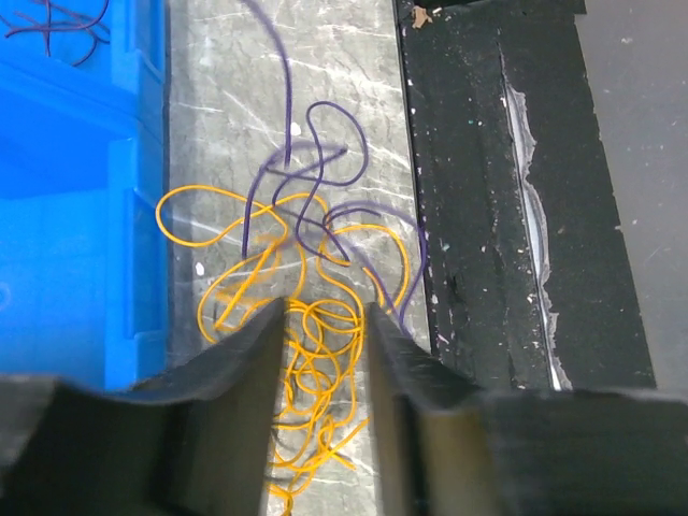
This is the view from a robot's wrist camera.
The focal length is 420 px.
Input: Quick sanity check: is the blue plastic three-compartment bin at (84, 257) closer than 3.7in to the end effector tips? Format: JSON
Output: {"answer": false}
